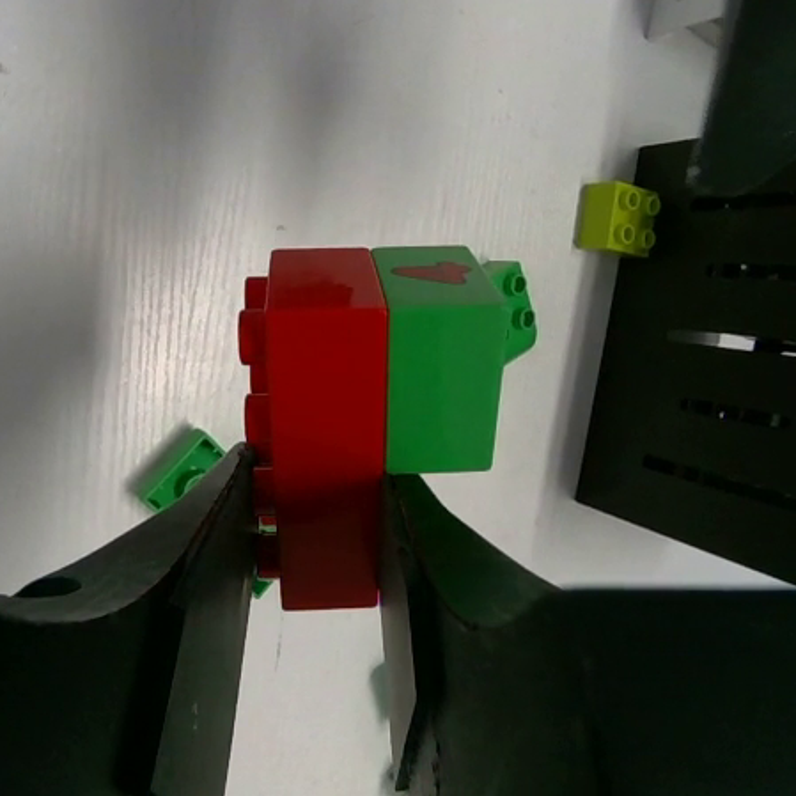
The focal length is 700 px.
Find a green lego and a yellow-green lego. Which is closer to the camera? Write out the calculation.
Green lego: pixel (447, 314), depth ≈ 10.8 cm
Yellow-green lego: pixel (617, 217), depth ≈ 32.8 cm
Depths: 10.8 < 32.8
Closer to the camera: green lego
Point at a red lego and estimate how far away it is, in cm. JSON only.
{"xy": [314, 319], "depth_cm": 10.7}
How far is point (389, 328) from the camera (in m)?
0.11
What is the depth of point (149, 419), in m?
0.25
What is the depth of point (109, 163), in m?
0.23
